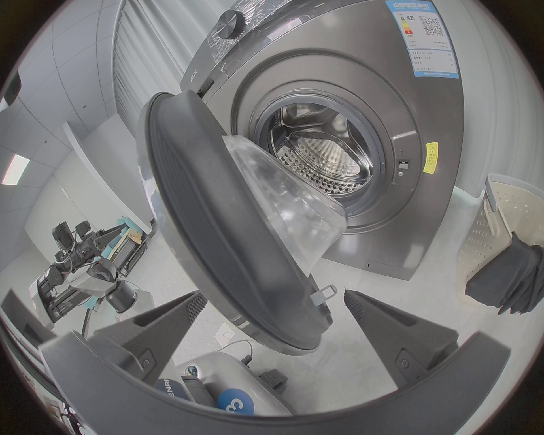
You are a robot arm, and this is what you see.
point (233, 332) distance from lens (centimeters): 57
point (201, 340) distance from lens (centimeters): 58
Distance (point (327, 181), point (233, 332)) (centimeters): 80
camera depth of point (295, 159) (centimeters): 64
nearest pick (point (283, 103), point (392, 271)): point (283, 103)
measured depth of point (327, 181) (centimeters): 59
